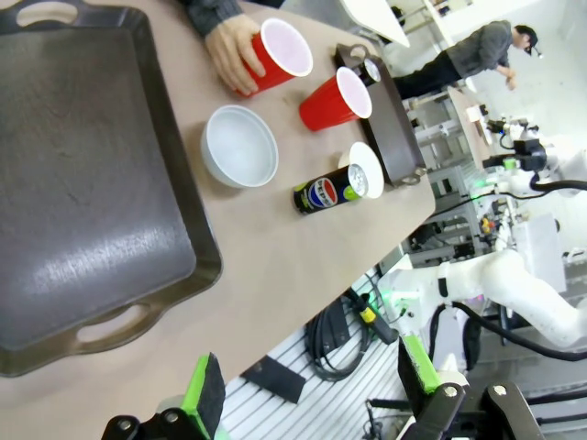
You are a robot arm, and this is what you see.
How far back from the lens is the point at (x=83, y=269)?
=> approx. 282 millimeters
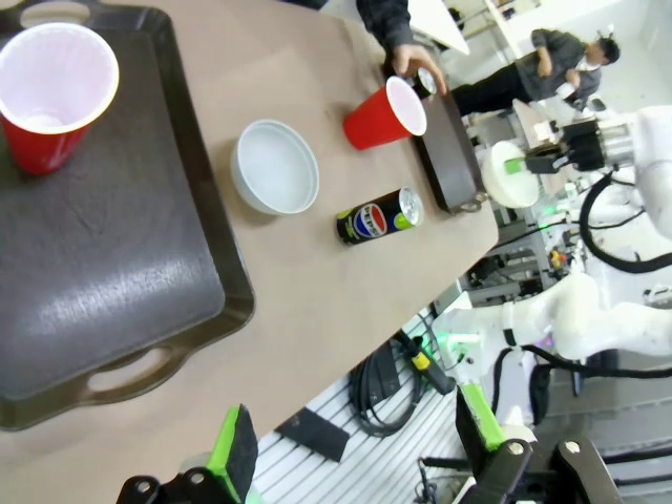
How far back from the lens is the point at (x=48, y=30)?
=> approx. 183 millimeters
